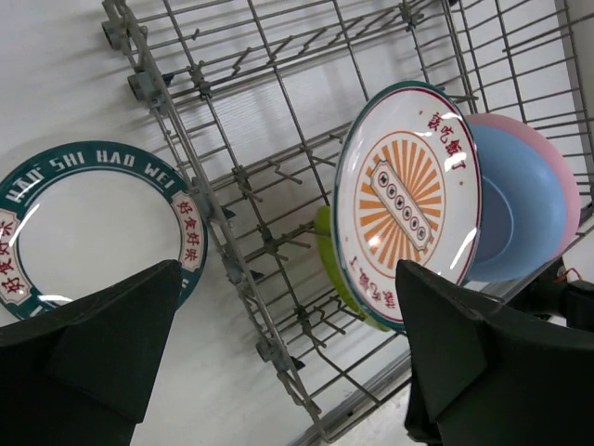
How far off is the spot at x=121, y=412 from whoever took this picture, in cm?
Maybe 10.2 centimeters.
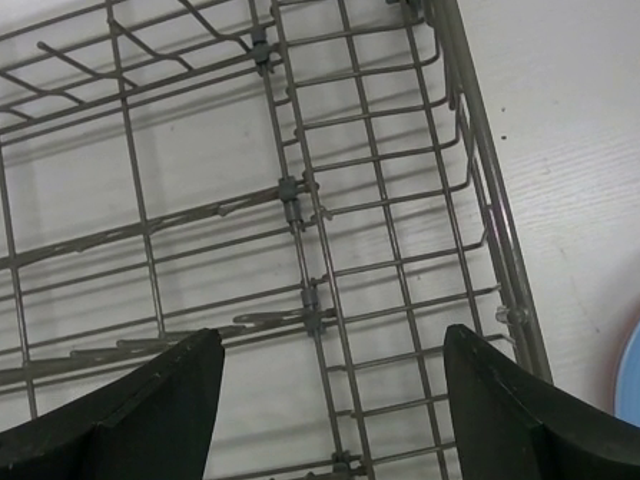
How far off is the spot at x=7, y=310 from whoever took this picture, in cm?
Maybe 45.9 centimeters.
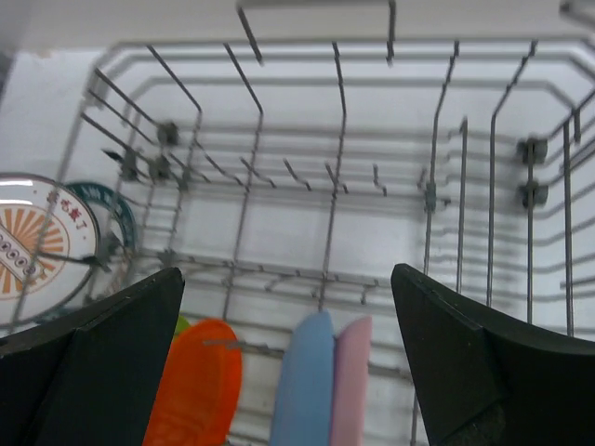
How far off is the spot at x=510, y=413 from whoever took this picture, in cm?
Maybe 6.6 centimeters.
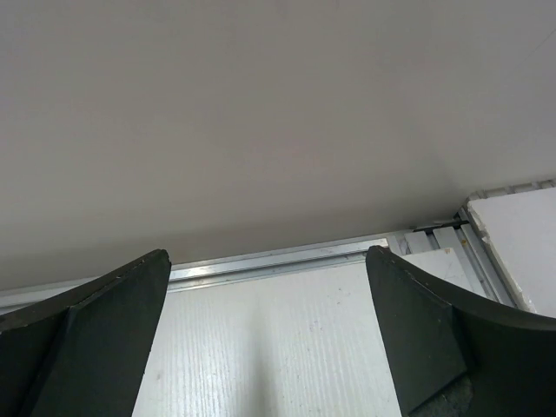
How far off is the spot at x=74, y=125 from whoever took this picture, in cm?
Maybe 21.1 centimeters.
